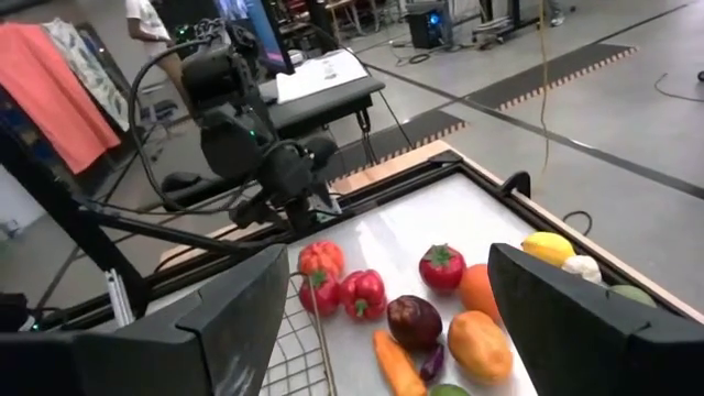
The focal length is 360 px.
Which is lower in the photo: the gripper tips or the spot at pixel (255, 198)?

The gripper tips

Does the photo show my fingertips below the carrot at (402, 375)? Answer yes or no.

No

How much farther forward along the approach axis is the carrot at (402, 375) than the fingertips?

23.3 centimeters

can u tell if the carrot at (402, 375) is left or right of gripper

Right

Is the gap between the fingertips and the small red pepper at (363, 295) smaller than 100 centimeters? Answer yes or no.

Yes

